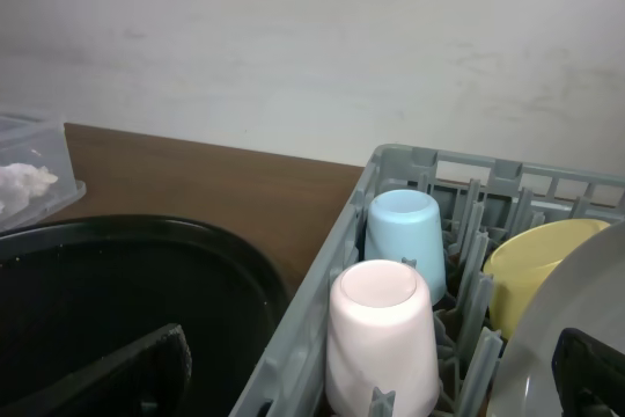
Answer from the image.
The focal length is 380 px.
### For the light-blue cup, what's the left/right correction for the gripper in centimeters?
right: 2.8 cm

### How far is the shallow black tray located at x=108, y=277 displaced sideways from the gripper fingers in centimeters?
left: 24.5 cm

### With 40 cm more along my pointing direction, would I still be short of the light-blue cup?
no

